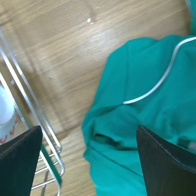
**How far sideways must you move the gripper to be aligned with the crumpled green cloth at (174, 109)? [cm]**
right by 10.8 centimetres

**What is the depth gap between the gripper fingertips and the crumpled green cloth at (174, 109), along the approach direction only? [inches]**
3.0 inches

